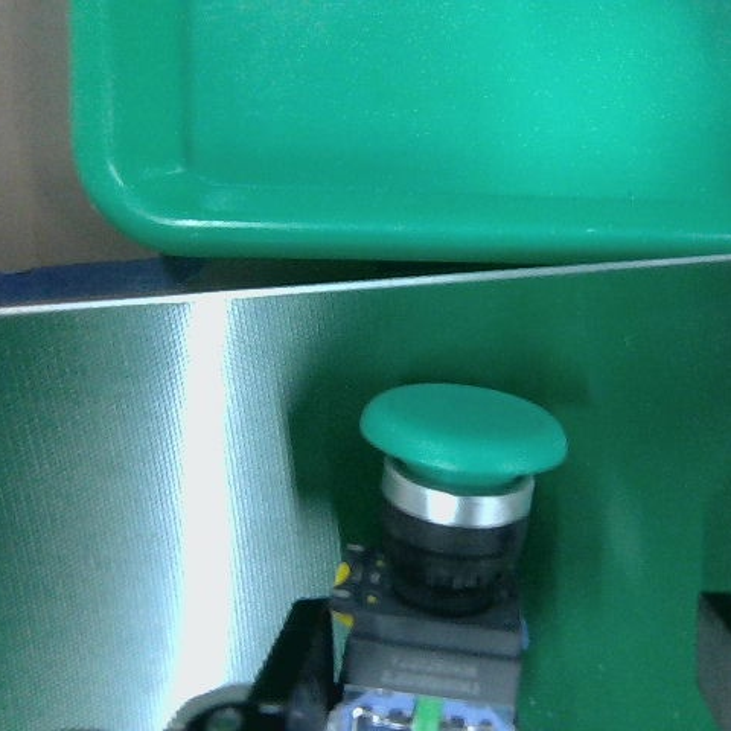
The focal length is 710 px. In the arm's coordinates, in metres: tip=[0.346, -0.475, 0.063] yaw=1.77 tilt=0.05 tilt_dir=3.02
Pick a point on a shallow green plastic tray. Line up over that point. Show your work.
Shallow green plastic tray: at (494, 130)
Going straight down, the gripper lands at: (510, 620)
Gap right in the image ≈ 0.001 m
Gap up in the image ≈ 0.123 m
Image right, in the arm's axes = (cos(yaw), sin(yaw)) = (cos(1.77), sin(1.77)) = (-0.198, 0.980)
Image up, in the arm's axes = (-sin(yaw), cos(yaw)) = (-0.980, -0.198)
Move = gap right × image right + gap up × image up = 0.001 × (-0.198, 0.980) + 0.123 × (-0.980, -0.198) = (-0.121, -0.023) m
New position = tip + move = (0.346, -0.475) + (-0.121, -0.023) = (0.225, -0.498) m
Distance to move = √((-0.121)² + (-0.023)²) = 0.123 m
Lined up before moving (within 0.02 m)? 0.123 ≥ 0.02, so no
